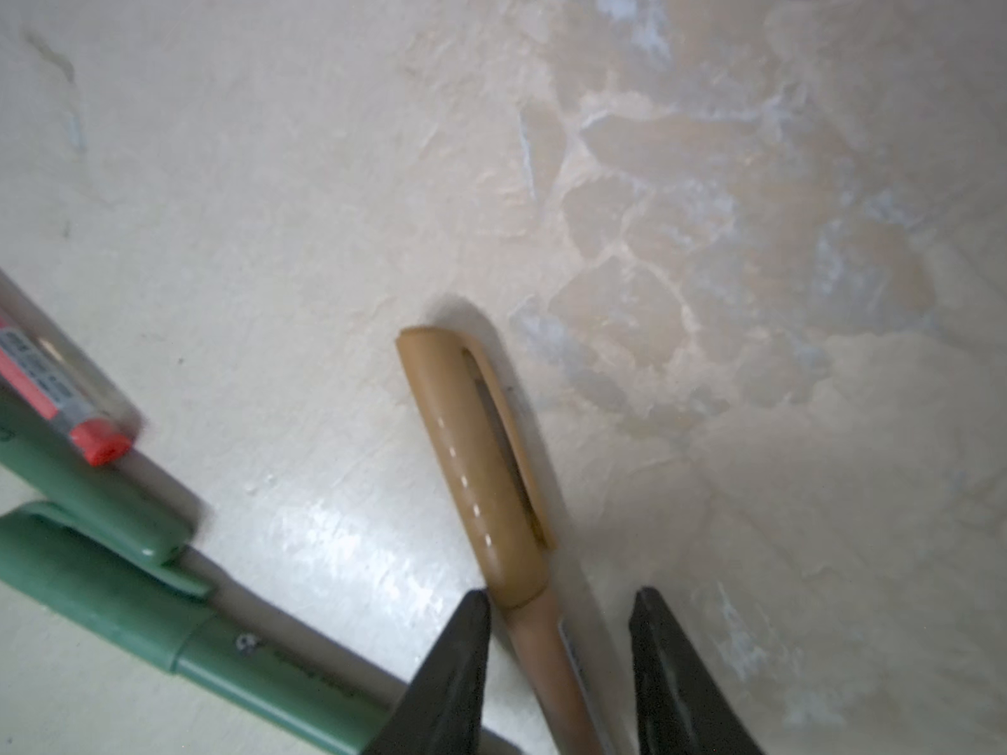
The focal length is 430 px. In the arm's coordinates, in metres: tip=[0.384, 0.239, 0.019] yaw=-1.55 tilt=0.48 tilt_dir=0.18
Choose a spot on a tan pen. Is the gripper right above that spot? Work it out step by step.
Tan pen: pixel (455, 385)
Where the gripper would land: (556, 621)
Offset right in the image ~ -0.020 m
Offset up in the image ~ 0.048 m
Image right, in the arm's axes = (cos(yaw), sin(yaw)) = (cos(-1.55), sin(-1.55)) = (0.021, -1.000)
Image up, in the arm's axes = (-sin(yaw), cos(yaw)) = (1.000, 0.021)
Move = offset right * image right + offset up * image up = -0.020 * (0.021, -1.000) + 0.048 * (1.000, 0.021) = (0.048, 0.021) m
Target = tip + move = (0.384, 0.239) + (0.048, 0.021) = (0.432, 0.260) m
Distance to move = sqrt(0.048**2 + 0.021**2) = 0.052 m
Lined up (within 0.02 m)? 0.052 >= 0.02, so no
